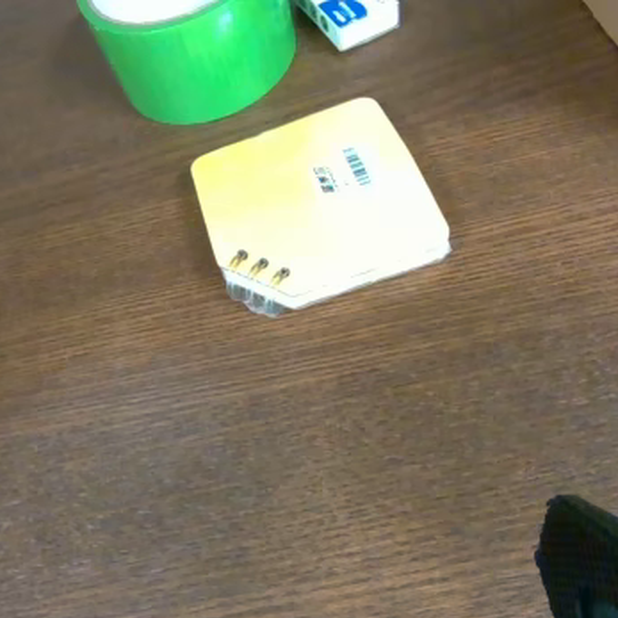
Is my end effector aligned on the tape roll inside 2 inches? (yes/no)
no
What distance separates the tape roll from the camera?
9.1 inches
